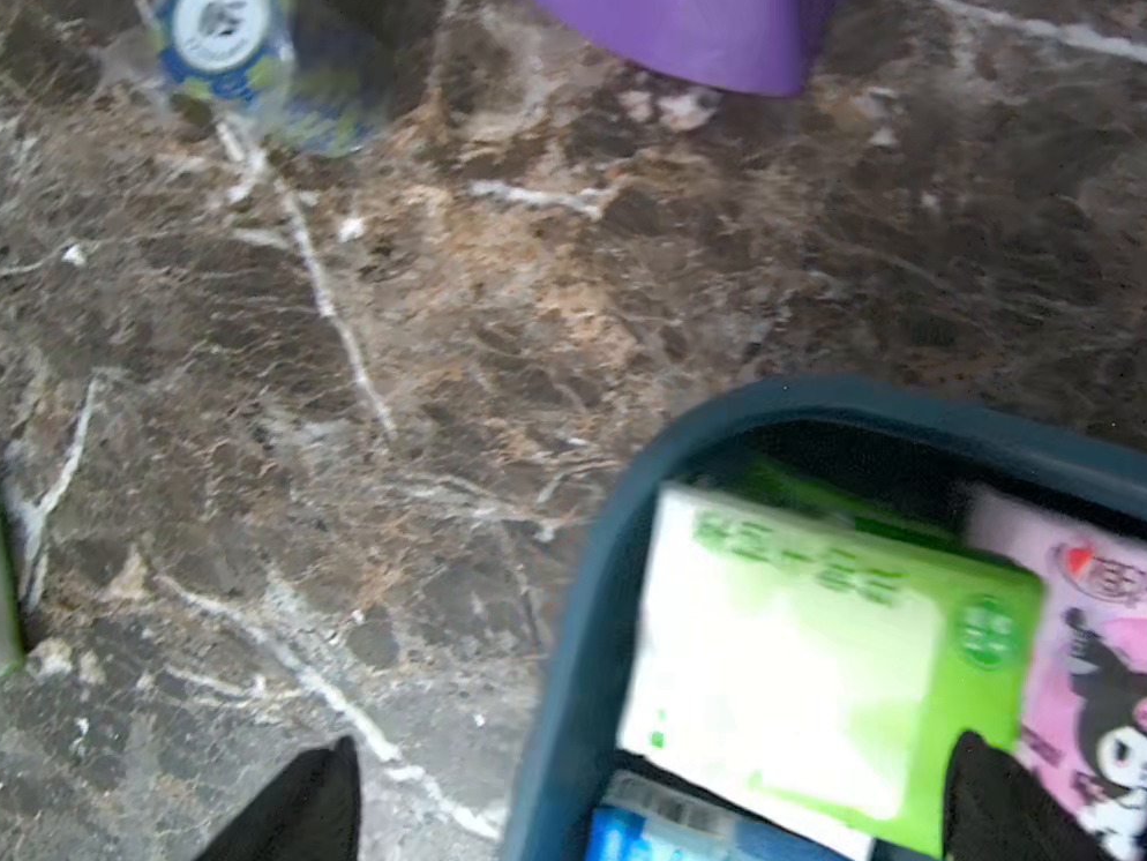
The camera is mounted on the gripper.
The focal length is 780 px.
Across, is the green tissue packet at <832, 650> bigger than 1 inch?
yes
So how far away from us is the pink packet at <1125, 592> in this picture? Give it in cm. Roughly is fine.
17 centimetres
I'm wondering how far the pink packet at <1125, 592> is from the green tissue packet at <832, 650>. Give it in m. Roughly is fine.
0.07 metres
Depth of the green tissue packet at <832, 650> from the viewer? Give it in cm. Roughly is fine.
15 centimetres
